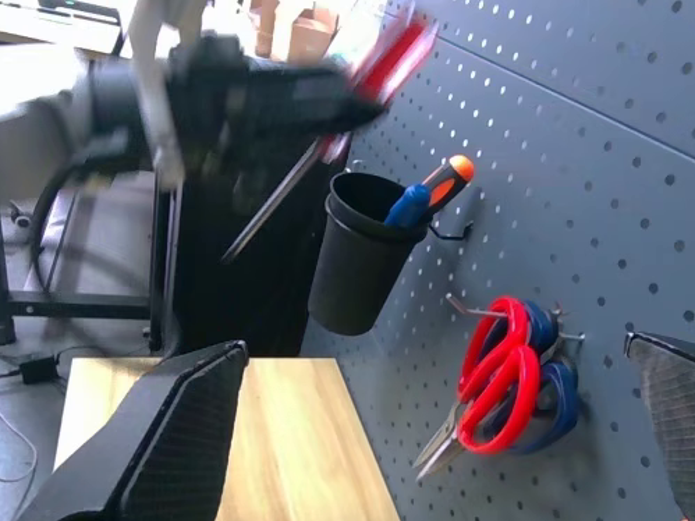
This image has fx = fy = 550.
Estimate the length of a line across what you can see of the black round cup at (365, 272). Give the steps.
Real size ≈ 13.6 cm
Opposite edges: (355, 335), (382, 177)
Apparent size = sqrt((382 - 355)^2 + (335 - 177)^2) = 160 px
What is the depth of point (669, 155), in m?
0.264
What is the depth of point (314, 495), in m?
0.512
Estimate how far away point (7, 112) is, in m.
0.247
